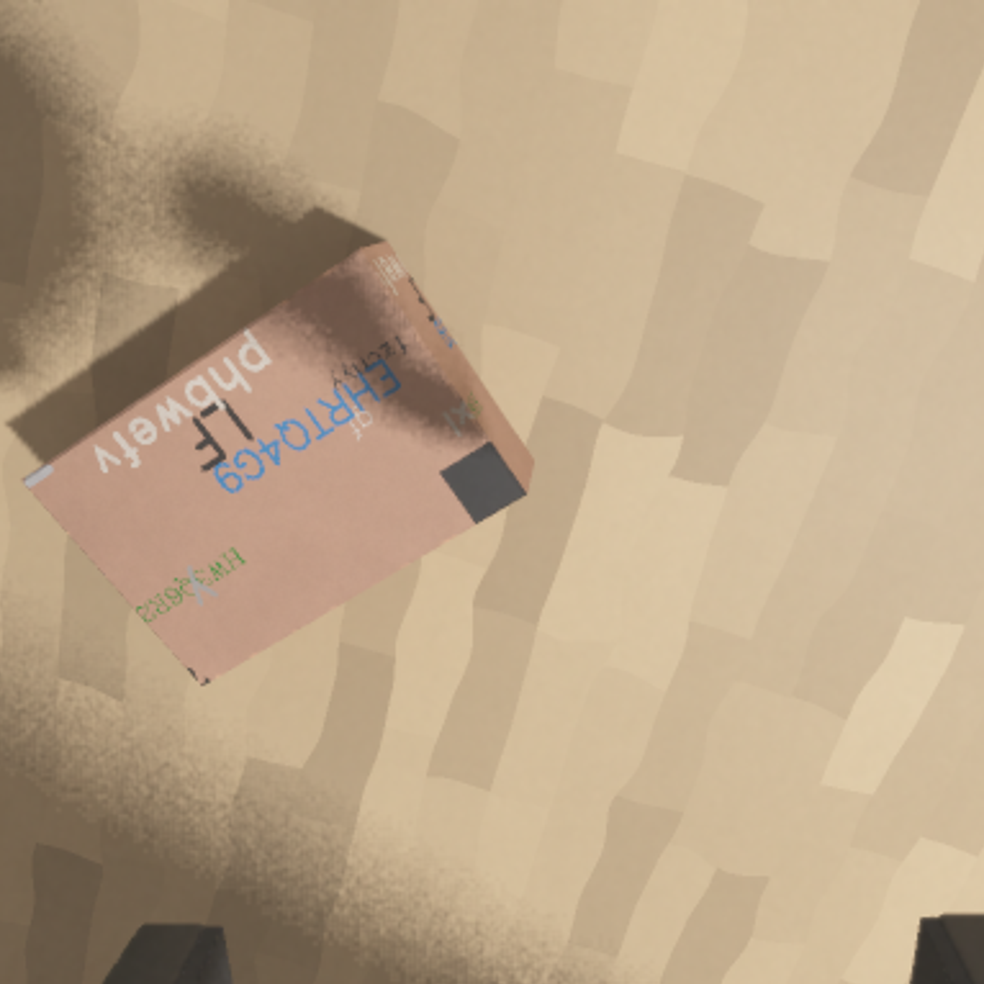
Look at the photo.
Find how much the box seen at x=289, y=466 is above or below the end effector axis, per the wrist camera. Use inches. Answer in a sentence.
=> Aligning the fingers with the box, as seen in the wrist camera, takes a vertical move of 0.7 inches up.
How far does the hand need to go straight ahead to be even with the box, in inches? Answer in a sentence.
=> Moving straight along its axis, the tool tip reaches the level of the box after 4.5 inches.
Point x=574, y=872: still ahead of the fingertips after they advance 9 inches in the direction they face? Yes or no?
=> No.
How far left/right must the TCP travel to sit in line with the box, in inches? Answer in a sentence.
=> Laterally, the box lies away from the gripper tips by 2.4 inches left.
